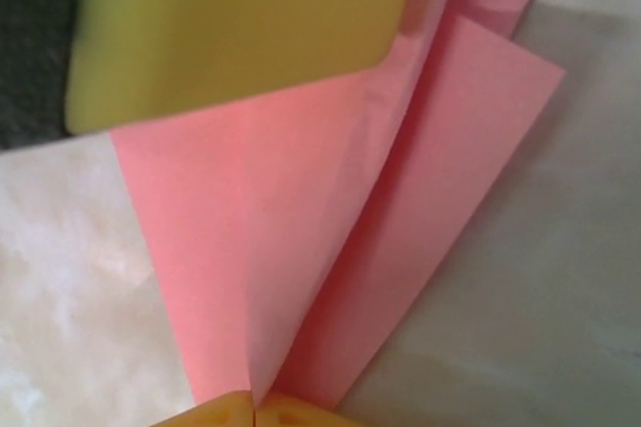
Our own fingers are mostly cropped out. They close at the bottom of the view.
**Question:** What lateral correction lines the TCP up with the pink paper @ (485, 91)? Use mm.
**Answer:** My estimate is 29 mm right.

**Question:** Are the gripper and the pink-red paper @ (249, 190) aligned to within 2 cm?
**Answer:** no

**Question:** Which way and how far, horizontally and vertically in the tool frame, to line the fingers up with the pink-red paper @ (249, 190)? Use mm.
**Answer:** Shift 1 mm left and 39 mm up.

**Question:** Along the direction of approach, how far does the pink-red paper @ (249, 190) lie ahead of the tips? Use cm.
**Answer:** Something like 1.2 cm.

